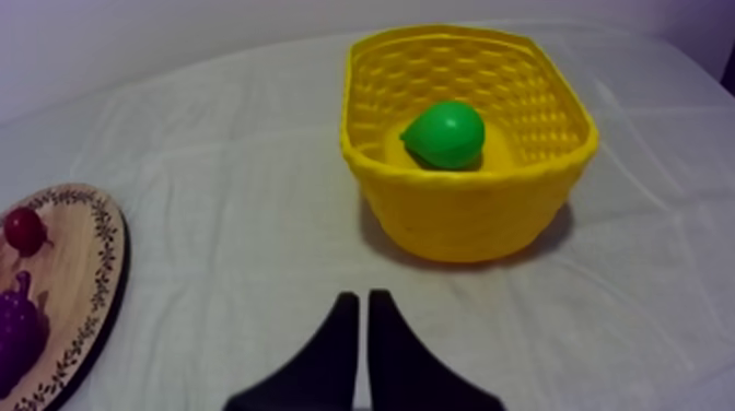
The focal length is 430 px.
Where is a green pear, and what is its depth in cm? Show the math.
Pixel: (445, 132)
Edges: (424, 161), (475, 110)
Apparent span = sqrt((475 - 424)^2 + (161 - 110)^2) = 72 px
Real span: about 6.6 cm
Distance from the camera = focal length * real span / apparent span = 430 * 6.6 / 72 = 39.4 cm
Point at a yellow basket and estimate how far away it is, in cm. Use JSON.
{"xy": [470, 224], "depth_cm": 27.1}
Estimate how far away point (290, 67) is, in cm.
54.6
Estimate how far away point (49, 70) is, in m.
0.53
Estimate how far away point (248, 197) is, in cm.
37.8
